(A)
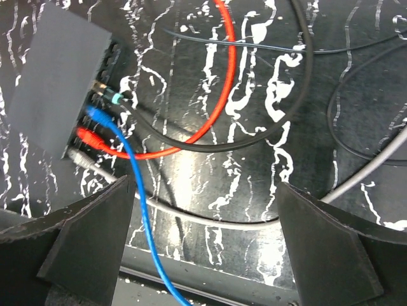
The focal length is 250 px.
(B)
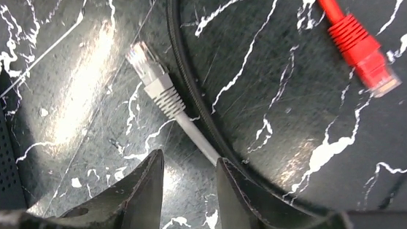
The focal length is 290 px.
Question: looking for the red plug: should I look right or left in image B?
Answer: right

